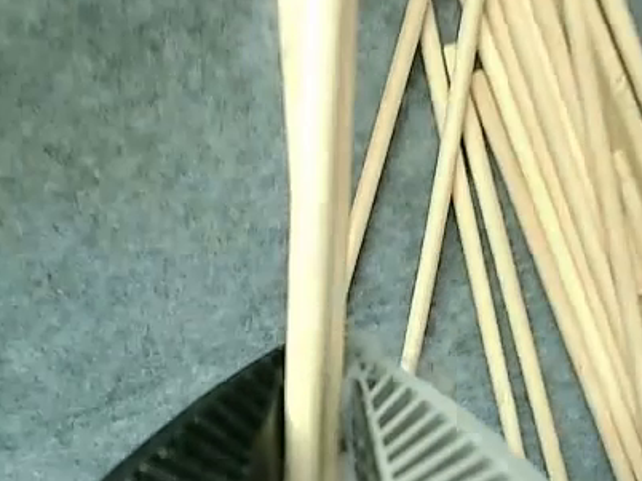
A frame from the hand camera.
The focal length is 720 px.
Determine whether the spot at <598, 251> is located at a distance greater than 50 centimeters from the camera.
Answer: no
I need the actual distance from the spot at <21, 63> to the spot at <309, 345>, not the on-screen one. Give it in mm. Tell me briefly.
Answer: Between the spot at <21, 63> and the spot at <309, 345>, the distance is 170 millimeters.
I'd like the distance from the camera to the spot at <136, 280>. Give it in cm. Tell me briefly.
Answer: The spot at <136, 280> is at a depth of 24.4 centimeters.
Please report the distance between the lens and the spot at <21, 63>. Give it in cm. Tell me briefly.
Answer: The spot at <21, 63> is at a depth of 23.6 centimeters.
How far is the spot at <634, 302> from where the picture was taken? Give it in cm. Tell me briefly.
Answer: The camera sees the spot at <634, 302> at a depth of 21.3 centimeters.
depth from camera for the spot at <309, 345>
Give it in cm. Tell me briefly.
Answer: The camera sees the spot at <309, 345> at a depth of 11.5 centimeters.
